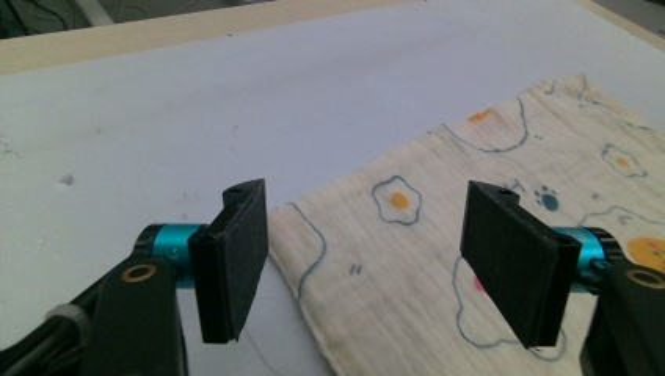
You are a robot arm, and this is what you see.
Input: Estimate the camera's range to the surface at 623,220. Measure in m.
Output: I'd estimate 0.194 meters.
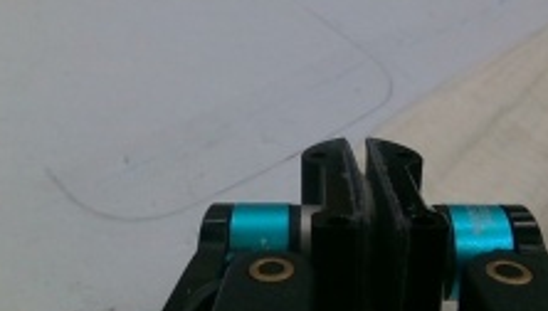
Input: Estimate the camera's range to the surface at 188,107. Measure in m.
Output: I'd estimate 0.203 meters.
